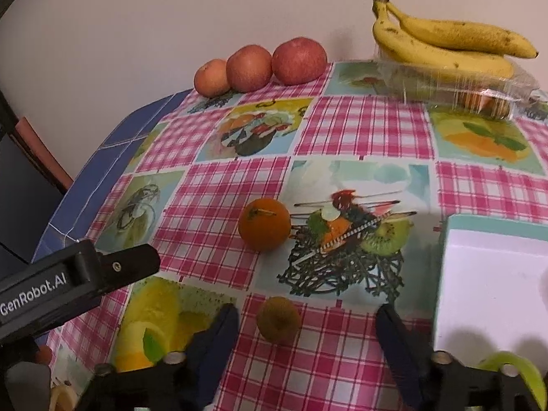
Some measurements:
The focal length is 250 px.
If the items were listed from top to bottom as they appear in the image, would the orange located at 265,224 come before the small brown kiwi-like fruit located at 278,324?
Yes
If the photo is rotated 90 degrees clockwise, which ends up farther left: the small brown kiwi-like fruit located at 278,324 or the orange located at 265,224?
The small brown kiwi-like fruit
